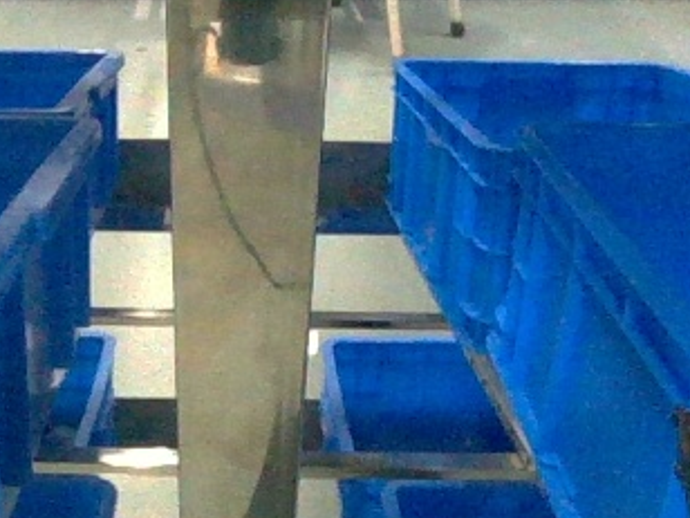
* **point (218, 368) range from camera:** 10.0 in
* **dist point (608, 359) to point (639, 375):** 1.5 in
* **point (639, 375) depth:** 16.6 in
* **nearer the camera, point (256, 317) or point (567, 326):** Point (256, 317)
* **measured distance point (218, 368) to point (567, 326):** 11.6 in
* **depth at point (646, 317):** 16.1 in
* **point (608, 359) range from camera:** 18.0 in
